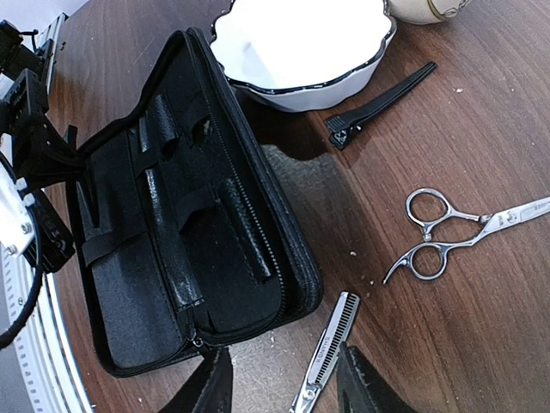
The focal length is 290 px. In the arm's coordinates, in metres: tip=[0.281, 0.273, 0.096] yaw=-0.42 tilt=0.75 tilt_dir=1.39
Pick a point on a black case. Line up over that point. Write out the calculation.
Black case: at (195, 260)
Going straight down, the gripper lands at: (313, 332)
Error right in the image ≈ -0.072 m
Error up in the image ≈ 0.047 m
Image right, in the arm's axes = (cos(yaw), sin(yaw)) = (cos(-0.42), sin(-0.42)) = (0.913, -0.408)
Image up, in the arm's axes = (-sin(yaw), cos(yaw)) = (0.408, 0.913)
Move = error right × image right + error up × image up = -0.072 × (0.913, -0.408) + 0.047 × (0.408, 0.913) = (-0.047, 0.072) m
Target = tip + move = (0.281, 0.273) + (-0.047, 0.072) = (0.234, 0.345) m
Distance to move = √((-0.047)² + 0.072²) = 0.086 m
Lined up to begin with (within 0.02 m)? 0.086 ≥ 0.02, so no
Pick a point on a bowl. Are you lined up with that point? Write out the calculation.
Bowl: at (298, 55)
Going straight down, the gripper lands at: (313, 332)
Error right in the image ≈ 0.002 m
Error up in the image ≈ 0.204 m
Image right, in the arm's axes = (cos(yaw), sin(yaw)) = (cos(-0.42), sin(-0.42)) = (0.913, -0.408)
Image up, in the arm's axes = (-sin(yaw), cos(yaw)) = (0.408, 0.913)
Move = error right × image right + error up × image up = 0.002 × (0.913, -0.408) + 0.204 × (0.408, 0.913) = (0.085, 0.185) m
Target = tip + move = (0.281, 0.273) + (0.085, 0.185) = (0.366, 0.458) m
Distance to move = √(0.085² + 0.185²) = 0.204 m
Lined up (within 0.02 m)? 0.204 ≥ 0.02, so no
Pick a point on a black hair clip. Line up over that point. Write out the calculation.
Black hair clip: at (342, 124)
Going straight down, the gripper lands at: (313, 332)
Error right in the image ≈ 0.027 m
Error up in the image ≈ 0.125 m
Image right, in the arm's axes = (cos(yaw), sin(yaw)) = (cos(-0.42), sin(-0.42)) = (0.913, -0.408)
Image up, in the arm's axes = (-sin(yaw), cos(yaw)) = (0.408, 0.913)
Move = error right × image right + error up × image up = 0.027 × (0.913, -0.408) + 0.125 × (0.408, 0.913) = (0.076, 0.103) m
Target = tip + move = (0.281, 0.273) + (0.076, 0.103) = (0.357, 0.376) m
Distance to move = √(0.076² + 0.103²) = 0.128 m
Lined up to begin with (within 0.02 m)? 0.128 ≥ 0.02, so no
